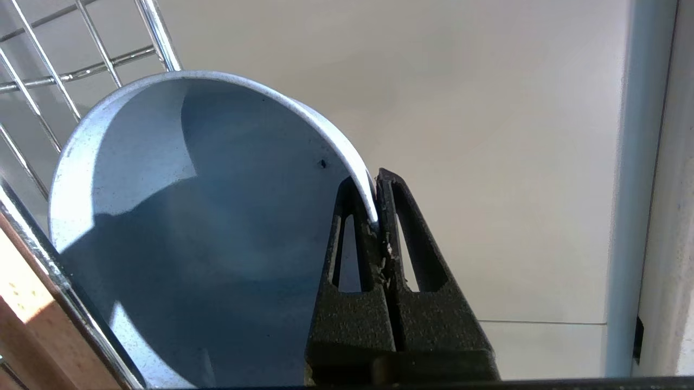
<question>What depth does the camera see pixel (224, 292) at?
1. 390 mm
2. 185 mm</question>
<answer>2</answer>
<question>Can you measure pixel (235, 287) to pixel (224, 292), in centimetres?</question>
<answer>0.6 cm.</answer>
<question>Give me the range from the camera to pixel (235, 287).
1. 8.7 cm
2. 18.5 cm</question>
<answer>2</answer>
